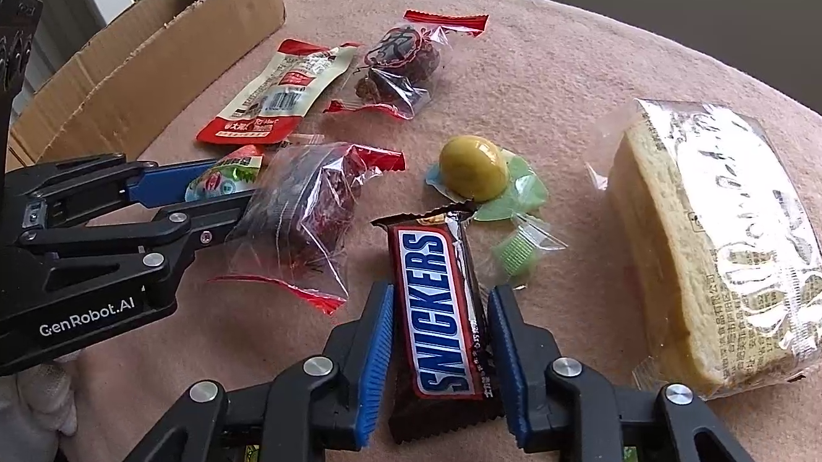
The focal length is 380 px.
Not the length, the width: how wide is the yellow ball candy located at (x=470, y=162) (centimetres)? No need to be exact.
Roughly 3 centimetres.
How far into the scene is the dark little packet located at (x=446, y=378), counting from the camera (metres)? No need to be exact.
0.10 metres.
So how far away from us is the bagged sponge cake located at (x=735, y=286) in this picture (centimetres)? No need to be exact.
Depth: 8 centimetres.
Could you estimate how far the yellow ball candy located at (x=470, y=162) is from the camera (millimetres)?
The yellow ball candy located at (x=470, y=162) sits about 148 millimetres away.
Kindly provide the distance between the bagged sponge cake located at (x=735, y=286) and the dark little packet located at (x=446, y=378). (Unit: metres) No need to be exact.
Best guess: 0.09 metres.
